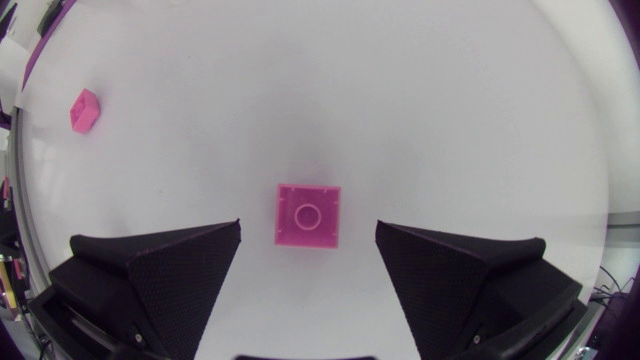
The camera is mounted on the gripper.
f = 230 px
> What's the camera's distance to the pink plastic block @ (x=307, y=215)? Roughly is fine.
Maybe 0.11 m.
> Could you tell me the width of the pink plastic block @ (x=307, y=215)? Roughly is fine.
Around 0.03 m, I'd say.
